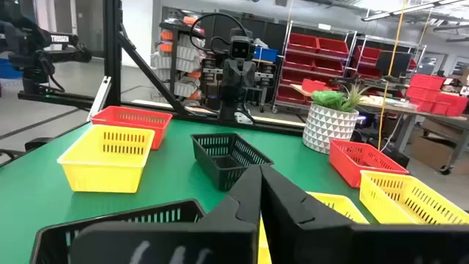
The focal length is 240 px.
### Which way is the black basket at column 225, row 154 from the fingertips, left or right, and how far?
left by 33 mm

### Estimate how much forward motion is left before the fingertips draw even with the black basket at column 225, row 154.
approx. 384 mm

